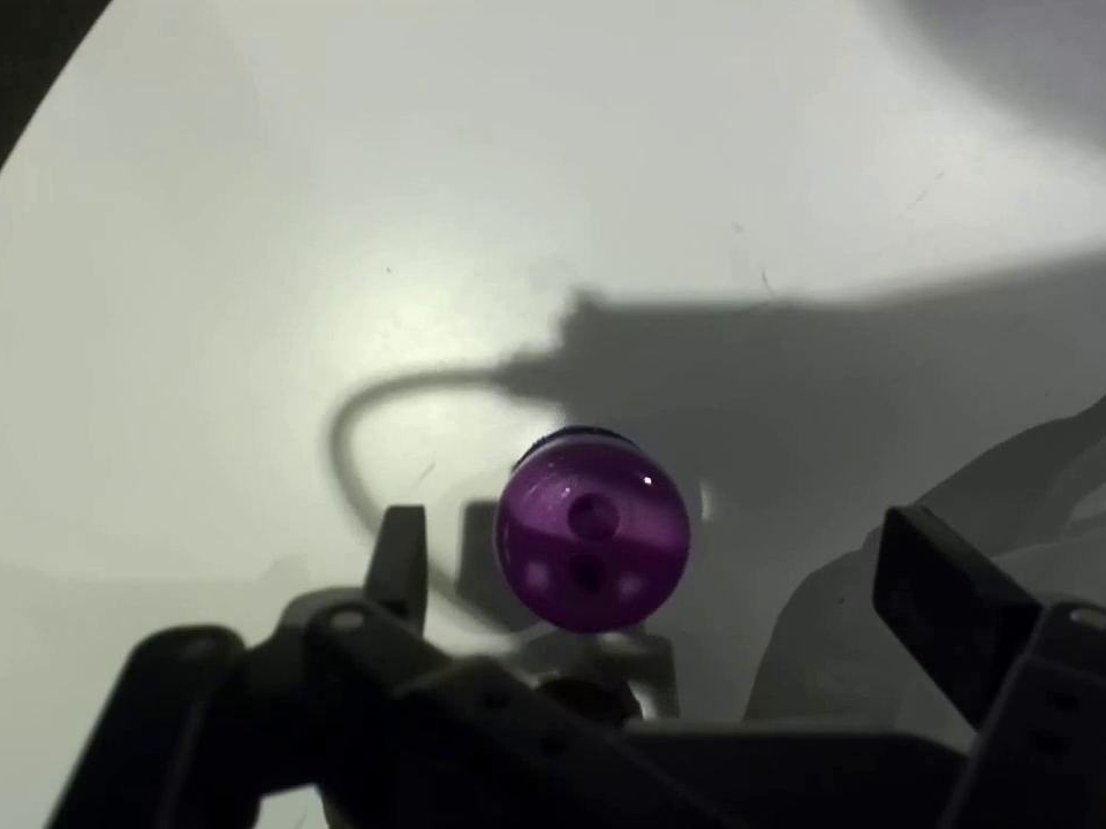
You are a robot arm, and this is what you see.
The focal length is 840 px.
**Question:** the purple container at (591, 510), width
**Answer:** 4.6cm.

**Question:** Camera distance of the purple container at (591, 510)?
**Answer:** 19.2cm.

